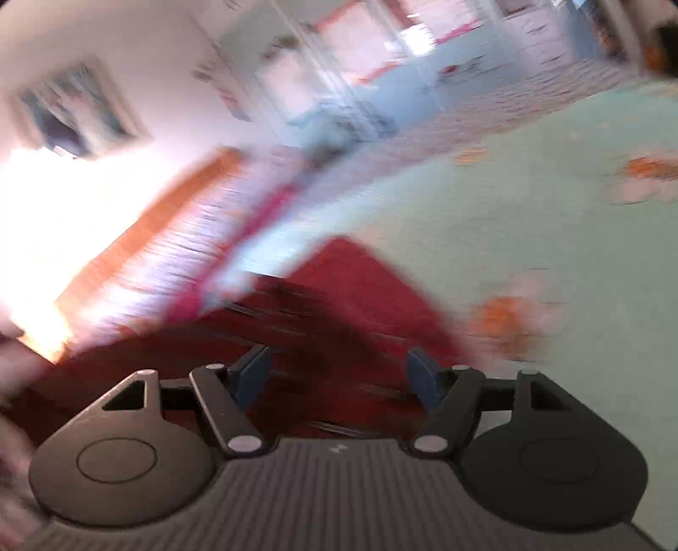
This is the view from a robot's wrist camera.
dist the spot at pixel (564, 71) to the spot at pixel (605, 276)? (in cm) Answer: 116.1 centimeters
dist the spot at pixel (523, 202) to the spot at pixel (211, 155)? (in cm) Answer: 197.1 centimeters
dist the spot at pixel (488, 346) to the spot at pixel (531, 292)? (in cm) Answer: 7.0 centimeters
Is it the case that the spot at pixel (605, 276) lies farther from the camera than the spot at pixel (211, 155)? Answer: no
